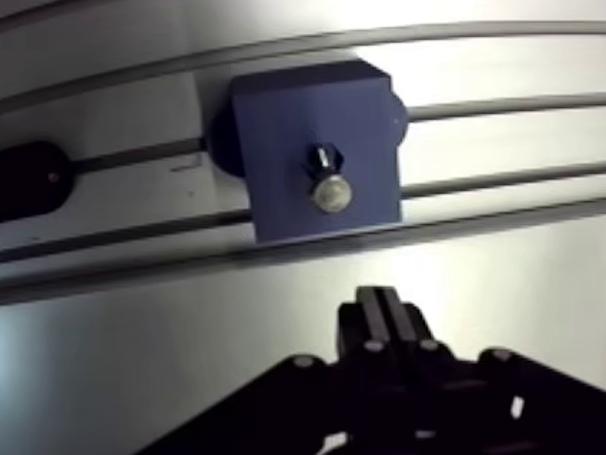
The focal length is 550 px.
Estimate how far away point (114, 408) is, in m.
0.394
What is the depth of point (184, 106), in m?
0.309
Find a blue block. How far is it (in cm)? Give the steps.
Position in the image: (304, 107)
Edge pixels: (243, 161), (399, 137)
Size in pixels = √((399 − 243)² + (161 − 137)²) = 158 px
Real size ≈ 7.5 cm
Distance = focal length × real size / size in pixels = 550 × 7.5 / 158 = 26.1 cm
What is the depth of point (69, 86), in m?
0.306
